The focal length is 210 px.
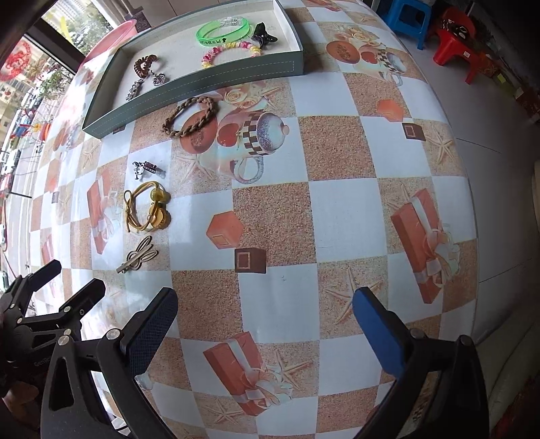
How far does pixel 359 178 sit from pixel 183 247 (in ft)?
0.541

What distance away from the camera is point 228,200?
0.569ft

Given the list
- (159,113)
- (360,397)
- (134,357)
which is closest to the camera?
(134,357)

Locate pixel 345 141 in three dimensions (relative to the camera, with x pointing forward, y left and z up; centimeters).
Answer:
(16.5, -7.3, 8.0)

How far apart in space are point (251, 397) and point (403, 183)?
25.0cm

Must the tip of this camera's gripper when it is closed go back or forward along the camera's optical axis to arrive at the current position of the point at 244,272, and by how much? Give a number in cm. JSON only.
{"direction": "forward", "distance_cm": 3.7}

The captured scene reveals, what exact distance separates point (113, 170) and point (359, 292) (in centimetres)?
27.3

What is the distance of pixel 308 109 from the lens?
172 millimetres

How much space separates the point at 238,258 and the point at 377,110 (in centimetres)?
20.0

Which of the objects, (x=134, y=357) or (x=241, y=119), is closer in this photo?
(x=134, y=357)

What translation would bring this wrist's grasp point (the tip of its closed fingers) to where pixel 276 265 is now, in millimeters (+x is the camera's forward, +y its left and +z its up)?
(35, -8, 9)

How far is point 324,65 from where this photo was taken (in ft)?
0.573

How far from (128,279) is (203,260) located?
0.094 meters

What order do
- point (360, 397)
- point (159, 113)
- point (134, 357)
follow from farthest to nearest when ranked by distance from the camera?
1. point (159, 113)
2. point (360, 397)
3. point (134, 357)

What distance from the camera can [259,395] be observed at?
154 millimetres

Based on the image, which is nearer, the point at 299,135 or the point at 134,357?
the point at 134,357

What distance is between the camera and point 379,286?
5.95 inches

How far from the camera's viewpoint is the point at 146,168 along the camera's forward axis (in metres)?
0.171

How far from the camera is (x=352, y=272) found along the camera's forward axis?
0.511 ft

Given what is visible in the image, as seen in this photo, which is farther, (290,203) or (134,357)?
(290,203)

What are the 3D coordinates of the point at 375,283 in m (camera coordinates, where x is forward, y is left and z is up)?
(0.152, -0.092, -0.044)

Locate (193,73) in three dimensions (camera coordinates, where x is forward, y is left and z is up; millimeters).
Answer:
(153, 70, 156)

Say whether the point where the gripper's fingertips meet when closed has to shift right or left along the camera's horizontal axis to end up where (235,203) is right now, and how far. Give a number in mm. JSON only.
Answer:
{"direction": "left", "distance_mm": 26}

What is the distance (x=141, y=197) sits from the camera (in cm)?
18.6

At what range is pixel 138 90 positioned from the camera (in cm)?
20.2

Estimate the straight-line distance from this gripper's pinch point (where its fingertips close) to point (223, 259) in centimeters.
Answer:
5.5

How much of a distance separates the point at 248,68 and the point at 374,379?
0.330m
